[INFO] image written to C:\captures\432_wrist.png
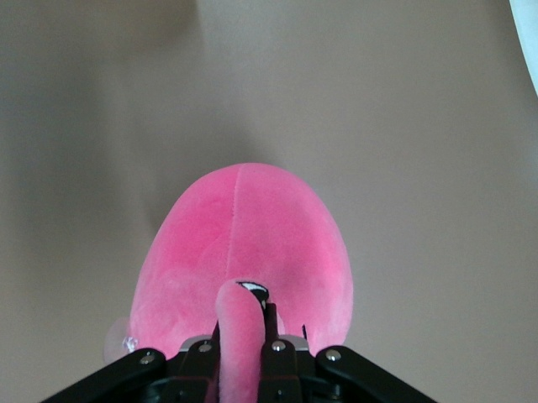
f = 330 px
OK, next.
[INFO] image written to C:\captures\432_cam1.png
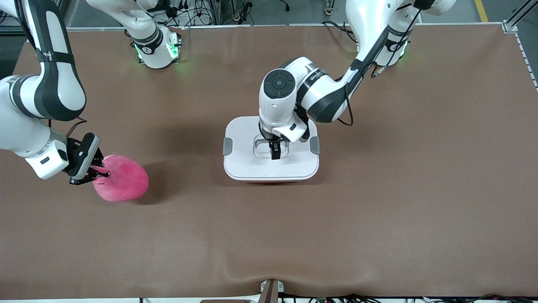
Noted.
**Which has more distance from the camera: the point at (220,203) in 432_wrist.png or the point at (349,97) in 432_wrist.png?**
point at (349,97) in 432_wrist.png

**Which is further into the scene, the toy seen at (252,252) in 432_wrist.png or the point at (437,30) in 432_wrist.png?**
point at (437,30) in 432_wrist.png

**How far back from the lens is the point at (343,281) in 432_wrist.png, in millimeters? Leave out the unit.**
220

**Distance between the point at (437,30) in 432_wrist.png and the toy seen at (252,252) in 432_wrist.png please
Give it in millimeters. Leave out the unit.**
373

